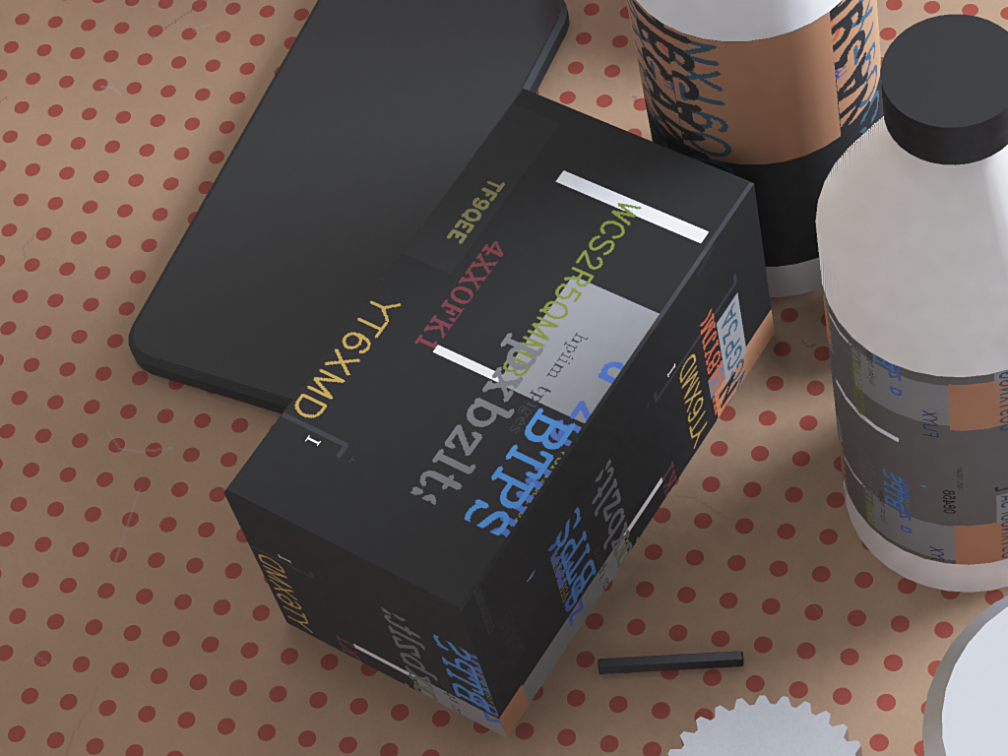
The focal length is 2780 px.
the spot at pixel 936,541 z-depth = 69 cm.
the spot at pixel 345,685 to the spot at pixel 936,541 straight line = 16 cm.
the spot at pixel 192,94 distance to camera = 84 cm.
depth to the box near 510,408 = 67 cm.
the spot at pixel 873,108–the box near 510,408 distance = 13 cm.
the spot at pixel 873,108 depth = 72 cm.
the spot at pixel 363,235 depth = 79 cm.
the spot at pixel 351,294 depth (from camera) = 78 cm.
